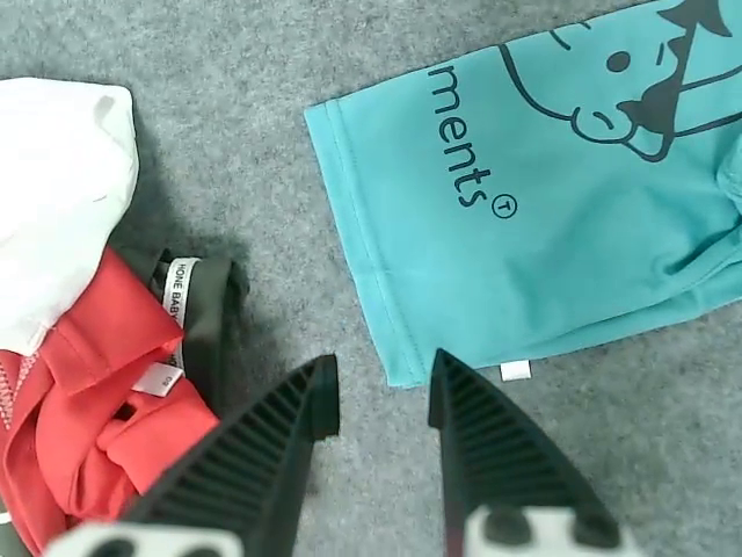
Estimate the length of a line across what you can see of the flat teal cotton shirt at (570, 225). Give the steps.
True size ~ 14.1 cm
Edge pixels: (517, 38), (604, 343)
Apparent size = sqrt((604 - 517)**2 + (343 - 38)**2) = 317 px
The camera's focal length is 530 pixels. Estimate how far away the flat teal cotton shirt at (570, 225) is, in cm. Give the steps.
Distance = focal length * true size / apparent size = 530 * 14.1 / 317 = 23.6 cm
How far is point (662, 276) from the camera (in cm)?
23.9
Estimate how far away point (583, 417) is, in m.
0.255
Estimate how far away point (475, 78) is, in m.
0.227
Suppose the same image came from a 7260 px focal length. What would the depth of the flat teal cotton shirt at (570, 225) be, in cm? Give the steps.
Distance = focal length * true size / apparent size = 7260 * 14.1 / 317 = 322.9 cm
